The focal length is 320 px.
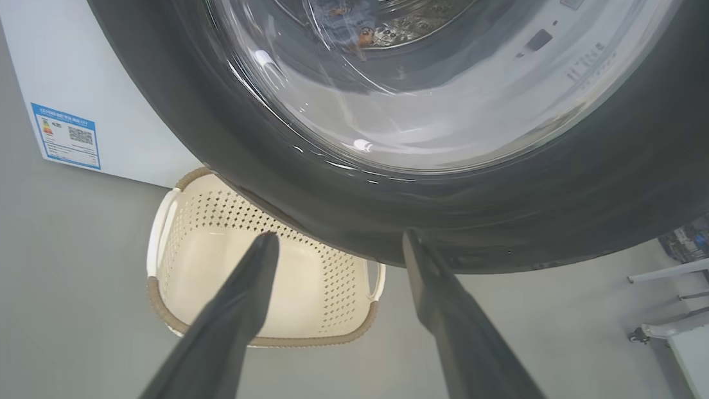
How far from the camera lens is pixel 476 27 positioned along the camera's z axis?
32.3 cm

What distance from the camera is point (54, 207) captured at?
403mm

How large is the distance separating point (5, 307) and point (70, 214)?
0.128m

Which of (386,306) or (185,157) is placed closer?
(185,157)

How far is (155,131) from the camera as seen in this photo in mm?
376

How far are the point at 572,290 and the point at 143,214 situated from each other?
108.9 cm

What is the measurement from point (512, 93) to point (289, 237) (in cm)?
41.7

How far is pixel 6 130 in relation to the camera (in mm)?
406

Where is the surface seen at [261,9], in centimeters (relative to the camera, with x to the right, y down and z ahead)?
(-9.3, -19.1, 29.9)

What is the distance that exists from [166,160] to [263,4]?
0.253 m

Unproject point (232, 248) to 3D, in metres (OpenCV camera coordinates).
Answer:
(-0.198, 0.081, 0.508)

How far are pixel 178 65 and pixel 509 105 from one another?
364 millimetres

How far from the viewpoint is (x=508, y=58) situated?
1.120 feet

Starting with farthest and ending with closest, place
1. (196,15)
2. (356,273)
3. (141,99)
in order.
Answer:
(356,273), (141,99), (196,15)

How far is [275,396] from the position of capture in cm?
42.8

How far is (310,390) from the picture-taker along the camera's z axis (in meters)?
0.454

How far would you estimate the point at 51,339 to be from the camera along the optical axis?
0.343 meters

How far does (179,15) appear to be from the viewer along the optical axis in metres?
0.231

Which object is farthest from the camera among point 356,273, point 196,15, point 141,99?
point 356,273

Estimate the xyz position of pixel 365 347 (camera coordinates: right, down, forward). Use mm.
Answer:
(19, 244, 528)

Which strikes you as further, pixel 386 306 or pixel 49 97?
pixel 386 306

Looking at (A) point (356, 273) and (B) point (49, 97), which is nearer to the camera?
(B) point (49, 97)

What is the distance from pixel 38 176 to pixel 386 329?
582mm
